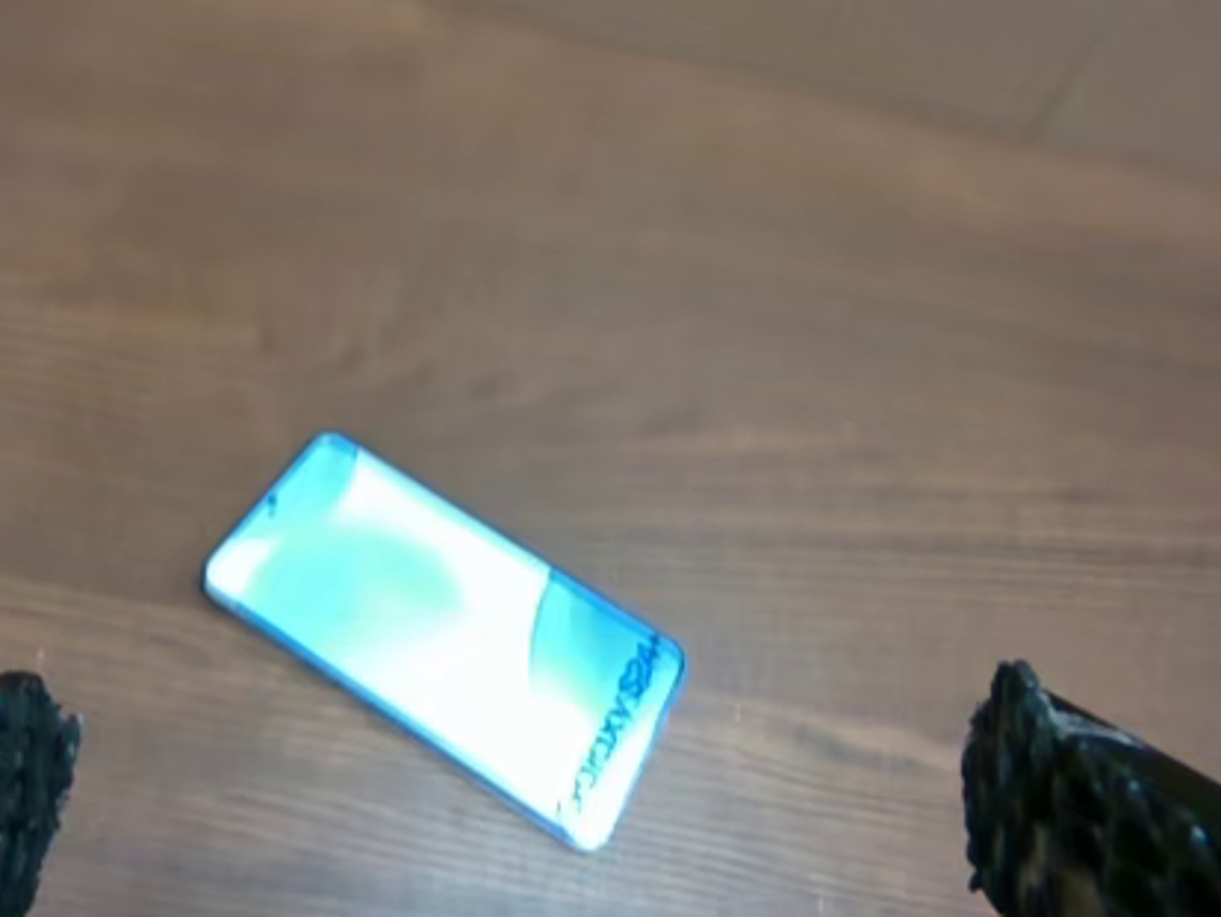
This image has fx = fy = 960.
Q1. The phone at x=432, y=617 — how wide is it in reality in centimetres? No need to be exact.
A1. 7 cm.

Q2. How long is it, the phone at x=432, y=617 in centimetres? No need to be exact.
A2. 16 cm.

